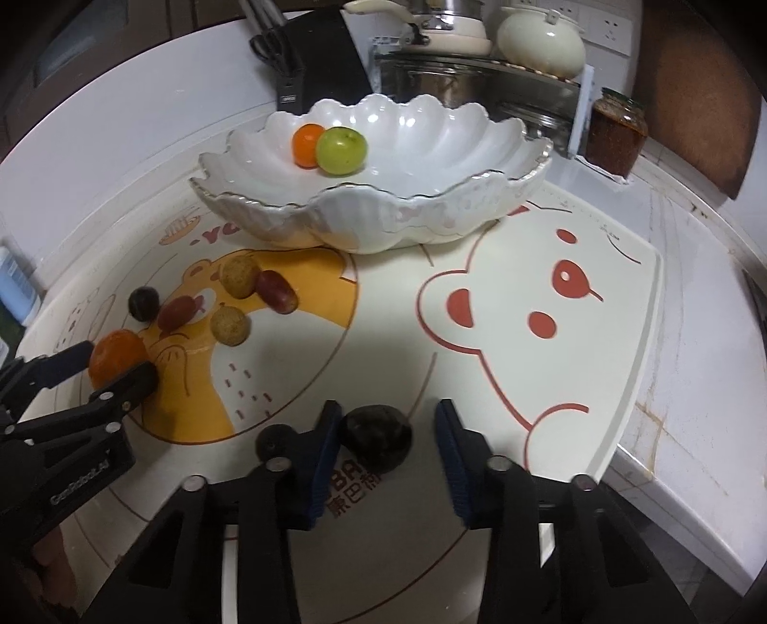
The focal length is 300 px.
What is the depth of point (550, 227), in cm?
21.9
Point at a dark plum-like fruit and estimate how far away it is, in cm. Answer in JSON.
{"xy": [377, 432], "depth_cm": 10.6}
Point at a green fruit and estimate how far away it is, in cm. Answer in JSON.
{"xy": [342, 148], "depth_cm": 22.3}
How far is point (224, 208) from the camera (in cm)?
13.1
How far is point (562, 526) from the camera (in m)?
0.06
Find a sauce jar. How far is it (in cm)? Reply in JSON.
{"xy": [611, 148], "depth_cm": 28.9}
